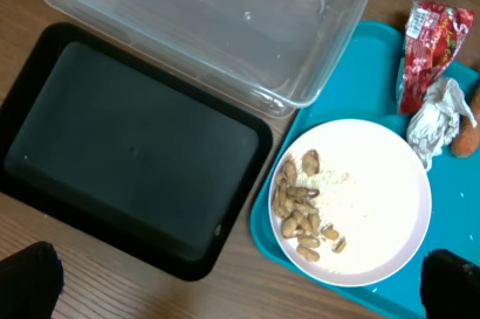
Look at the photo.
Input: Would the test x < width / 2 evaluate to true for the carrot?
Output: no
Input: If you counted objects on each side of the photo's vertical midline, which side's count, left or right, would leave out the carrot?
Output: left
